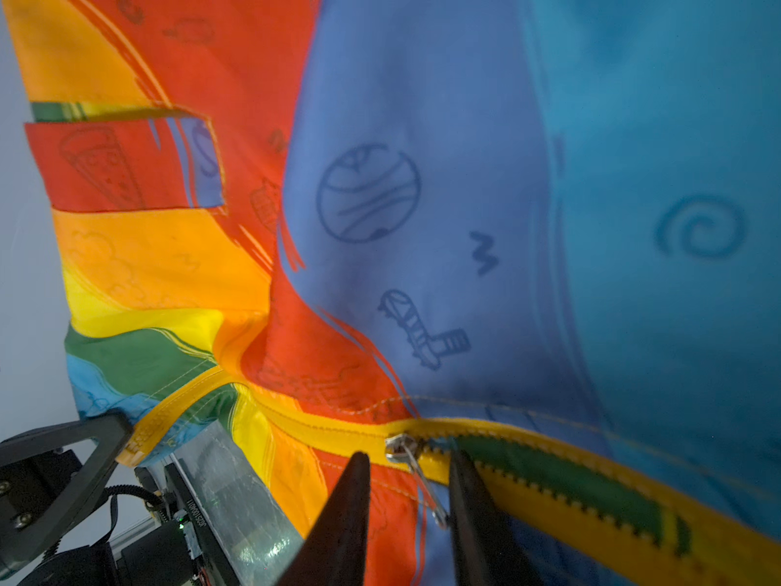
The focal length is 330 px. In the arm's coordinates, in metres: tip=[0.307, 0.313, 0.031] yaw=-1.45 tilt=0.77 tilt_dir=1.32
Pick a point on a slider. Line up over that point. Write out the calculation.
Slider: at (404, 445)
Going straight down, the gripper lands at: (412, 461)
Offset right in the picture: about -0.004 m
Offset up in the picture: about 0.003 m
Picture right, in the arm's axes = (cos(yaw), sin(yaw)) = (cos(-1.45), sin(-1.45)) = (0.121, -0.993)
Picture up, in the arm's axes = (-sin(yaw), cos(yaw)) = (0.993, 0.121)
Move = offset right * picture right + offset up * picture up = -0.004 * (0.121, -0.993) + 0.003 * (0.993, 0.121) = (0.002, 0.004) m
New position = tip + move = (0.307, 0.313) + (0.002, 0.004) = (0.309, 0.317) m
Distance to move = sqrt(0.002^2 + 0.004^2) = 0.004 m
Lined up to begin with (within 0.02 m)? 0.004 < 0.02, so yes
